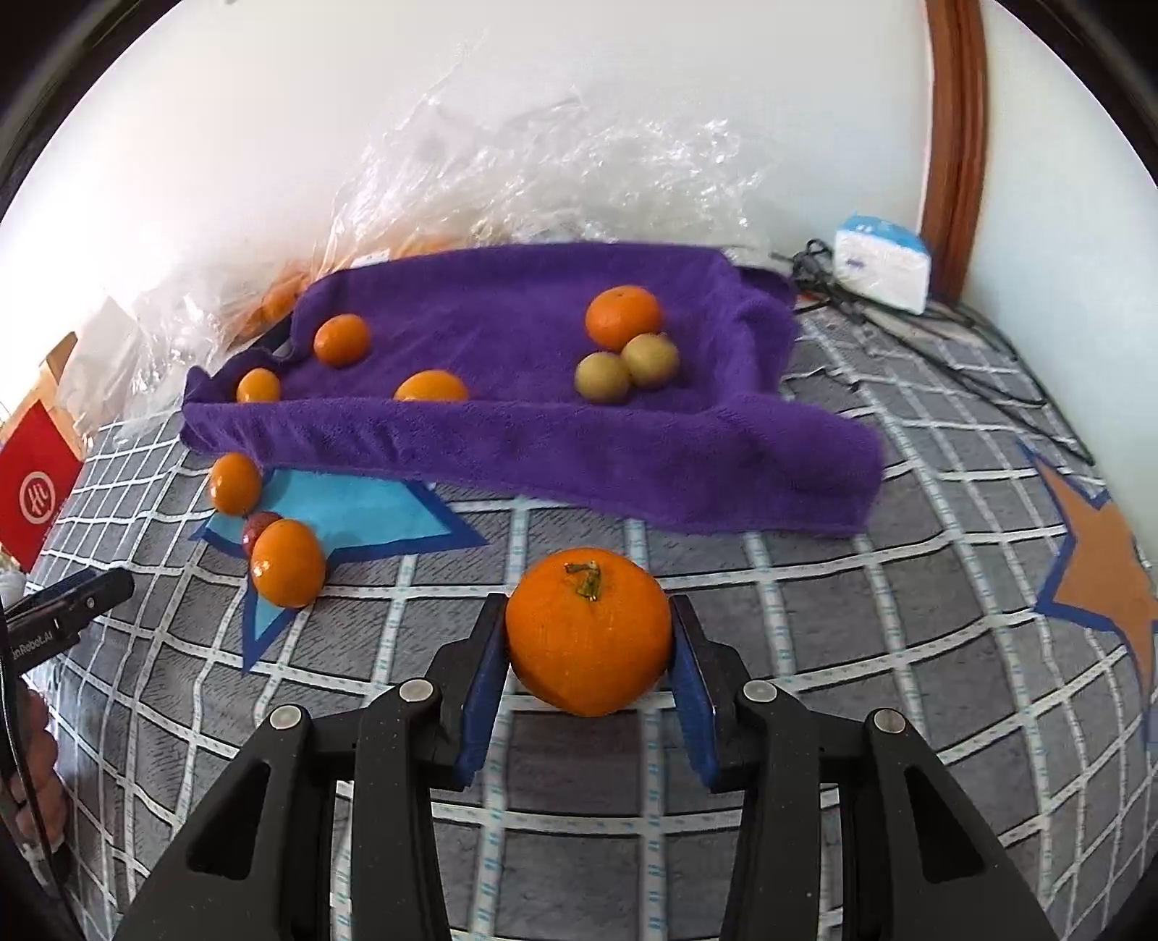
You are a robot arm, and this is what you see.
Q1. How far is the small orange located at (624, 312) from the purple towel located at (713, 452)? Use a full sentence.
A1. In the real scene, the small orange located at (624, 312) and the purple towel located at (713, 452) are separated by 0.114 m, point to point.

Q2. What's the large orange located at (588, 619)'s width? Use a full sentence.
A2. The width of the large orange located at (588, 619) is 0.040 m.

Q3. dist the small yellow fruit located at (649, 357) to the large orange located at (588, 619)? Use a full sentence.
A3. The direct distance between the small yellow fruit located at (649, 357) and the large orange located at (588, 619) works out to 0.138 m.

